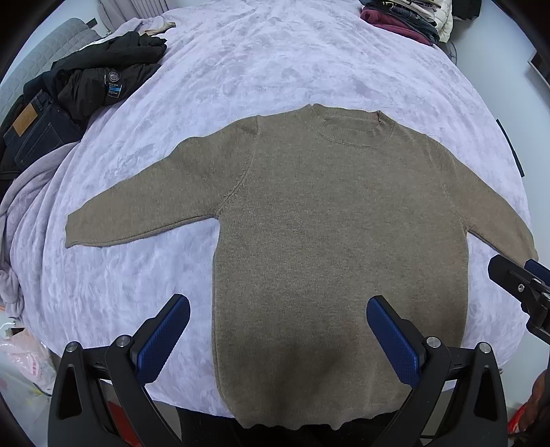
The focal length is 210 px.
Find the distance between the sweater near <340, 240> and the bed near <275, 69>. (Unit: cm)
40.1 cm

Now find how far pixel <418, 89> is from pixel <231, 73>. (Unit: cm)
45.0 cm

farther from camera: the bed near <275, 69> than the sweater near <340, 240>? True or false?
true

